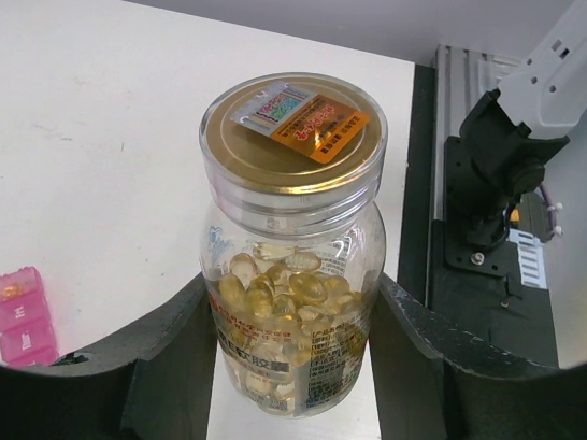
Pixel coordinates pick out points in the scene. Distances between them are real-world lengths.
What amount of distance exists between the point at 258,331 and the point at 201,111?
19.40 inches

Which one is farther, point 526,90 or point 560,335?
point 560,335

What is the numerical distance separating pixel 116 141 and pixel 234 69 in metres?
0.198

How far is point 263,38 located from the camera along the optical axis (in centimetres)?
64.9

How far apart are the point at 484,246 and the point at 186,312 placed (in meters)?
0.433

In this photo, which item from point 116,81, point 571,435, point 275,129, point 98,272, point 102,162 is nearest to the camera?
point 571,435

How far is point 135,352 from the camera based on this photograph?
7.9 cm

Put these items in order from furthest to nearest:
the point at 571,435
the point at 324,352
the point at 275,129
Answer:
the point at 324,352, the point at 275,129, the point at 571,435

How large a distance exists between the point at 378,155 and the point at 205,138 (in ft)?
0.117

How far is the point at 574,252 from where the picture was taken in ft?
1.584

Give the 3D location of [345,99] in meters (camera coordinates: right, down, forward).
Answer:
(0.012, -0.027, 0.095)

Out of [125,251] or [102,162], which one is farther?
[102,162]

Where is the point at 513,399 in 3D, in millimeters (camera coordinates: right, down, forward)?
(25, 20, 47)

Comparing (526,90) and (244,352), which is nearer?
(244,352)

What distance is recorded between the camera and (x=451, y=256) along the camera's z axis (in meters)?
0.457

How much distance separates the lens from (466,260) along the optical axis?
1.498ft

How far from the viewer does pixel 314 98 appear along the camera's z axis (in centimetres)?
9.4

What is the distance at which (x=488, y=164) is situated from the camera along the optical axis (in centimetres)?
40.0

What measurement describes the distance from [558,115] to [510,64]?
0.381 m

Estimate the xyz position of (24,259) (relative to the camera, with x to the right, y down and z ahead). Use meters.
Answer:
(-0.271, 0.040, 0.424)

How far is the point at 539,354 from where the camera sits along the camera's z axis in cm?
40.7

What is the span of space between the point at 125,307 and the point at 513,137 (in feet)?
1.286

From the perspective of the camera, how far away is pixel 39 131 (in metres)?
0.517
